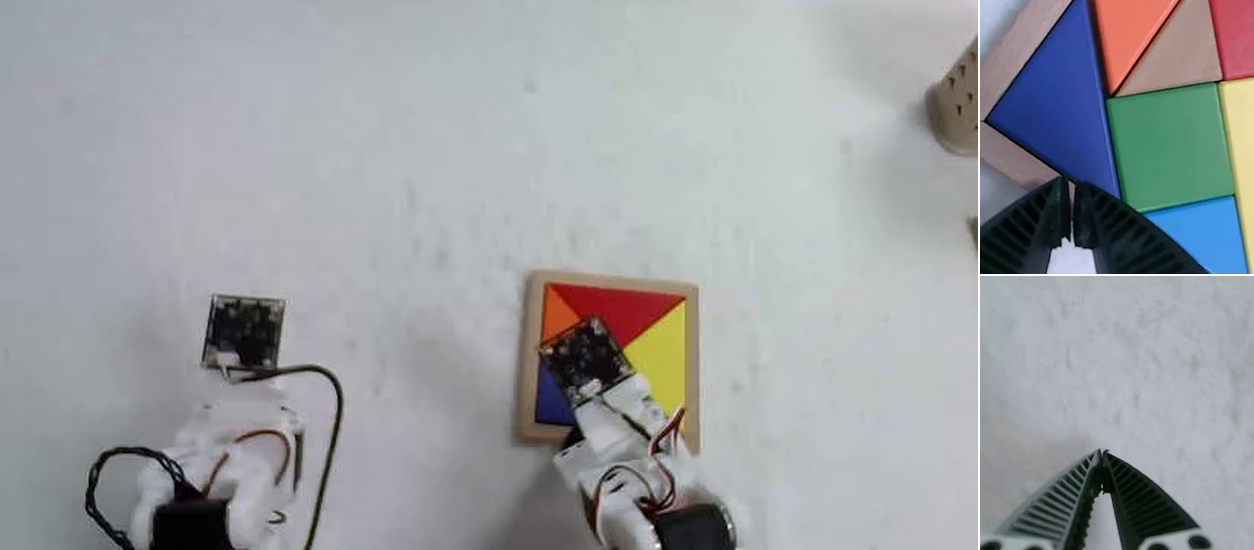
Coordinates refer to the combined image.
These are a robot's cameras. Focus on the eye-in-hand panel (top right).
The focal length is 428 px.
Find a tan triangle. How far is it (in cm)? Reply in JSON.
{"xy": [1179, 55], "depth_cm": 12.9}
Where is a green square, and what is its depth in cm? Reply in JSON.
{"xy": [1169, 146], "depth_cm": 12.9}
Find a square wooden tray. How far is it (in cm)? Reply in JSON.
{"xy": [1037, 33], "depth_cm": 12.7}
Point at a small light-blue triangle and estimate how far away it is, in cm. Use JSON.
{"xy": [1203, 236], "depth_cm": 12.9}
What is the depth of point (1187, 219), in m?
0.129
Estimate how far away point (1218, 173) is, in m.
0.130
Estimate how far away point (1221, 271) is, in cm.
12.9
